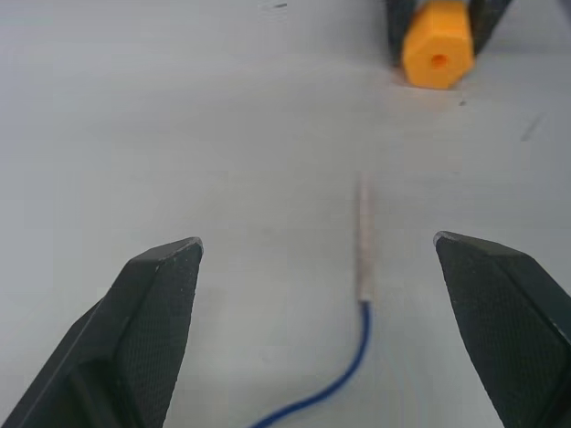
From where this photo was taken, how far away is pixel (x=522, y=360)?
Its depth is about 0.066 meters.

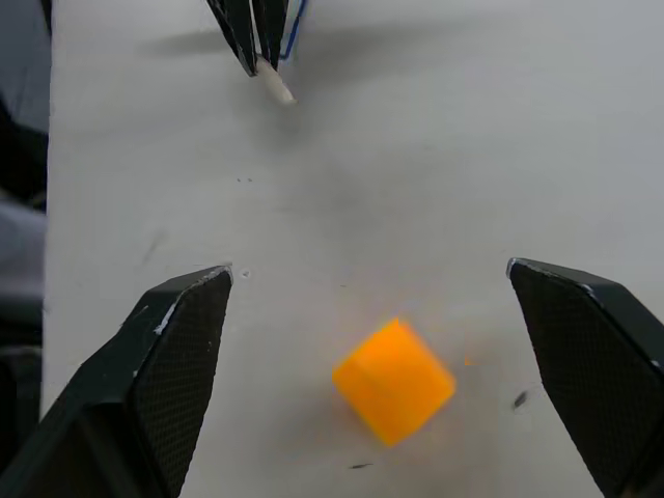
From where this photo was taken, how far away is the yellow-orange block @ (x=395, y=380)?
Its depth is about 0.118 meters.

